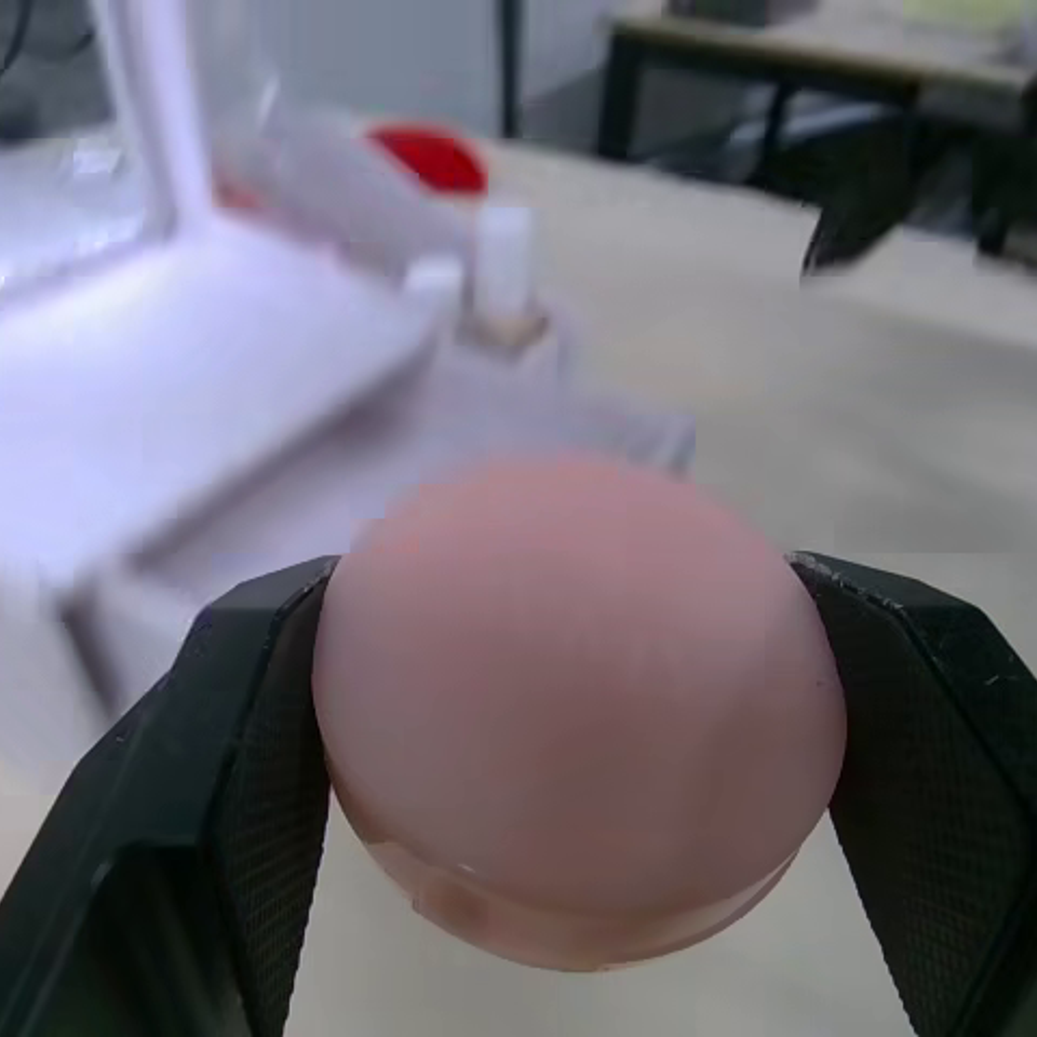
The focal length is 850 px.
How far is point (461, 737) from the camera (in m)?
0.077
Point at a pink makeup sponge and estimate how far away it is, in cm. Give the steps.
Position in the image: (582, 696)
Edges: (518, 462), (643, 960)
Span in the image = √((643 - 518)² + (960 - 462)²) = 513 px
Physical span ≈ 5.2 cm
Depth = focal length · physical span / span in the image = 850 · 5.2 / 513 = 8.6 cm
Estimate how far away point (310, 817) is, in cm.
8.2
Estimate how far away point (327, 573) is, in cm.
9.3
